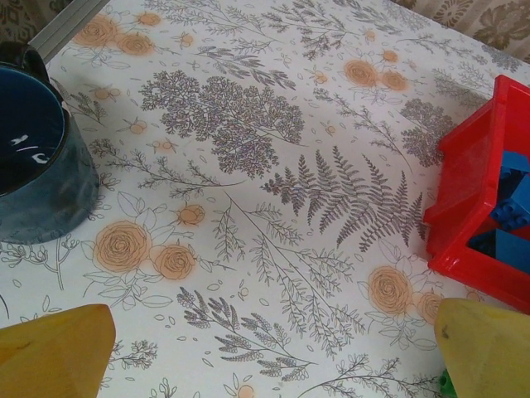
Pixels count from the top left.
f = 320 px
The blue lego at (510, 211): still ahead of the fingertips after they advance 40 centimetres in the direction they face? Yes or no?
no

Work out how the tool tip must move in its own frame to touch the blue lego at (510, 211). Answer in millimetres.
right: 223 millimetres; down: 68 millimetres; forward: 193 millimetres

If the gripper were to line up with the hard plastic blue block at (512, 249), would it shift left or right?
right

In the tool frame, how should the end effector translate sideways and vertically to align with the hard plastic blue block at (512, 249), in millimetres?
right: 203 millimetres; down: 83 millimetres

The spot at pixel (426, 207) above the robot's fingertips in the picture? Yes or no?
yes

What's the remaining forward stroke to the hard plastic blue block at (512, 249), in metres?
0.155 metres

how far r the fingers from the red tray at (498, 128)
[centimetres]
26.2 centimetres

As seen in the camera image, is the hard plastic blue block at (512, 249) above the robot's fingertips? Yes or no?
yes

